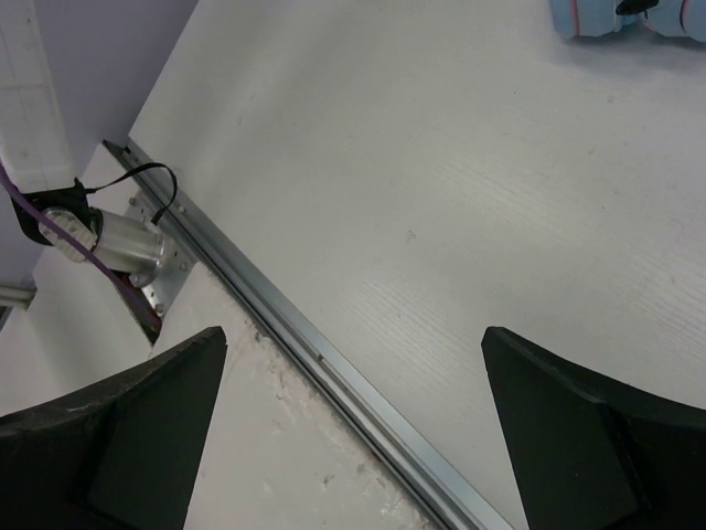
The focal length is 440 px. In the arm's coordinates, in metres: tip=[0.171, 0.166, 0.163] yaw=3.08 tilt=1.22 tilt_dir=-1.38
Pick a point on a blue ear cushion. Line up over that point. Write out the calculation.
Blue ear cushion: at (577, 17)
Spot straight below the gripper: (504, 366)
Offset right in the picture ≈ 0.082 m
Offset up in the picture ≈ 0.206 m
Picture right, in the arm's axes = (cos(yaw), sin(yaw)) = (cos(3.08), sin(3.08)) = (-0.998, 0.062)
Picture up, in the arm's axes = (-sin(yaw), cos(yaw)) = (-0.062, -0.998)
Move = offset right × picture right + offset up × picture up = 0.082 × (-0.998, 0.062) + 0.206 × (-0.062, -0.998) = (-0.095, -0.201) m
New position = tip + move = (0.171, 0.166) + (-0.095, -0.201) = (0.076, -0.035) m
Length of the move = √((-0.095)² + (-0.201)²) = 0.222 m
Lined up already (within 0.02 m)? 0.222 ≥ 0.02, so no
